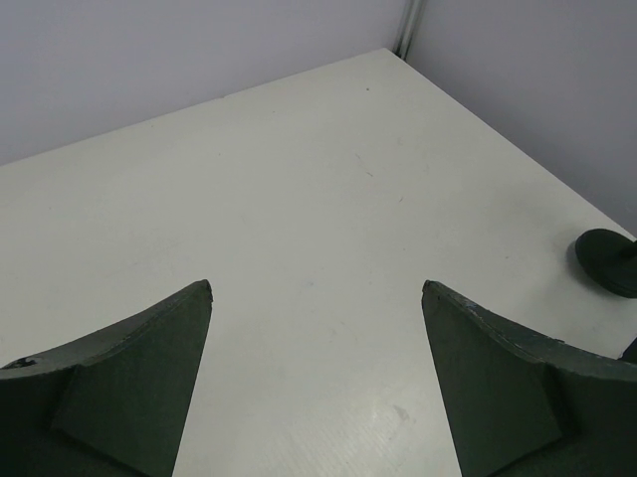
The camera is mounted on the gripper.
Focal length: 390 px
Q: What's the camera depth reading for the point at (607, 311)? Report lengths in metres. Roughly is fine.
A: Roughly 0.53 meters
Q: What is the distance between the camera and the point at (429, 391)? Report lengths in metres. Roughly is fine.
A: Roughly 0.44 meters
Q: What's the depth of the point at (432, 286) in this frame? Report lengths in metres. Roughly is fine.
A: Roughly 0.14 meters
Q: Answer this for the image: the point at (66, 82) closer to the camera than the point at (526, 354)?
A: No
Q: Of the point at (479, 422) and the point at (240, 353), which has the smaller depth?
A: The point at (479, 422)
